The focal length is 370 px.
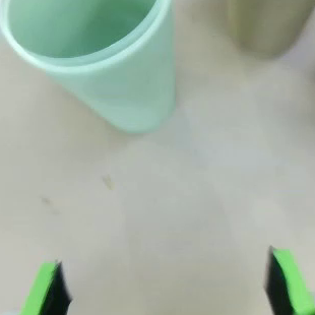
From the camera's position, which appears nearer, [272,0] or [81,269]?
[272,0]

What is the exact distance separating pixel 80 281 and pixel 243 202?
15.3 cm

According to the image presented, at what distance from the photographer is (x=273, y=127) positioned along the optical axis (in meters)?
0.305

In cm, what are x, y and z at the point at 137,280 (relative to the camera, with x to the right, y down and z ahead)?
(-1.6, 10.3, 29.6)

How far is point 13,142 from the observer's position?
327mm

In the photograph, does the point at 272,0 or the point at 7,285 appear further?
the point at 7,285

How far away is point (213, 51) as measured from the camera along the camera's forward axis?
1.052 ft

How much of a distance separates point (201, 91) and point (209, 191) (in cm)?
8.6

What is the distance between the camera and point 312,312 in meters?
0.094

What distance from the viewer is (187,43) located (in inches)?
12.78

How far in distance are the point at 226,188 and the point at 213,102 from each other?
0.075 metres

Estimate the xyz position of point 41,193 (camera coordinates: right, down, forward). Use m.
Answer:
(-0.103, 0.032, 0.316)

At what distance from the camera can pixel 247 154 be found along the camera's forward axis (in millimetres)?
304

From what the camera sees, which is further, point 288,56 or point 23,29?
point 288,56

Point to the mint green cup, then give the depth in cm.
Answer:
(91, 18), 23.4 cm

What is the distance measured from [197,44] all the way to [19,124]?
7.14 inches

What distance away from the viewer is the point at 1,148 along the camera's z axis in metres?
0.327

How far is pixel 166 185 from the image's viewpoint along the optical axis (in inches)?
12.07
